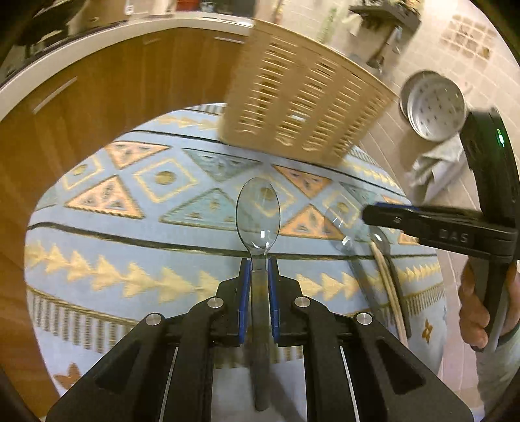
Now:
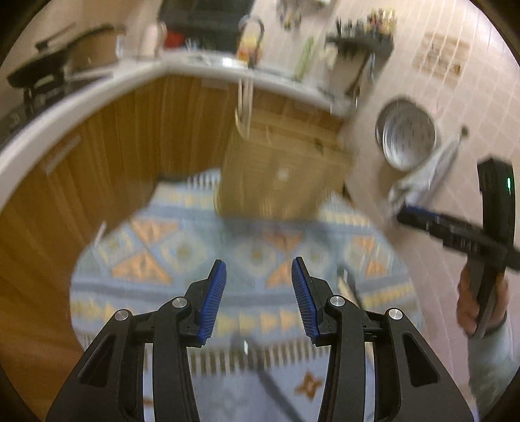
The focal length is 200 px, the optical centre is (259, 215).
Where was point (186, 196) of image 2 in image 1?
[183, 119]
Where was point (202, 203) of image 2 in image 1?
[202, 127]
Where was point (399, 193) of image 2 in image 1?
[425, 166]
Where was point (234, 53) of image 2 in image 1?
[251, 16]
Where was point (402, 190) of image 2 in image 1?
[428, 163]
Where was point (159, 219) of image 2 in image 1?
[144, 142]
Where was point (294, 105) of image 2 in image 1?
hidden
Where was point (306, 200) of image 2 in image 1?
[336, 133]
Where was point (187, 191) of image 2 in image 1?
[186, 114]
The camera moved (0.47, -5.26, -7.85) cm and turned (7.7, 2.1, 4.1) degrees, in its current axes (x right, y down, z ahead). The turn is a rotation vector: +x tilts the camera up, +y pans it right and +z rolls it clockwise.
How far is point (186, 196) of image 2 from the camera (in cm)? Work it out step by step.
In image 1: (183, 119)
Lens distortion: too large to triangulate
Estimated depth ≈ 31.3 cm
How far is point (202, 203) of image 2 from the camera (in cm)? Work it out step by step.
In image 1: (202, 127)
Lens distortion: too large to triangulate
Estimated depth ≈ 31.5 cm
